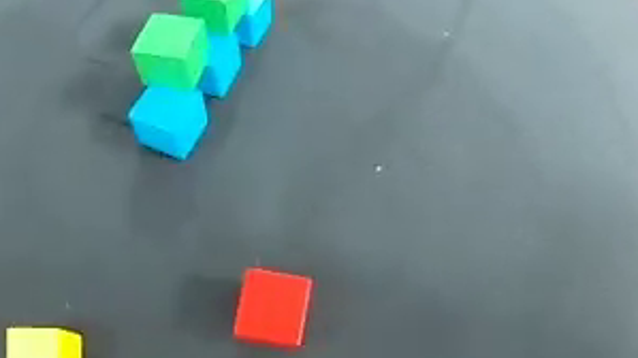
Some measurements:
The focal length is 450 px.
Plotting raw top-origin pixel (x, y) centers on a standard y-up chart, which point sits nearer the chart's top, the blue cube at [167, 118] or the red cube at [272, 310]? the red cube
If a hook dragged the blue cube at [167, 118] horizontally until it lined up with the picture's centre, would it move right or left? right
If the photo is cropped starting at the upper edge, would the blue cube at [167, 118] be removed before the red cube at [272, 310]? yes
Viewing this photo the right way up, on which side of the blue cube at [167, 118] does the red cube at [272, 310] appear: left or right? right
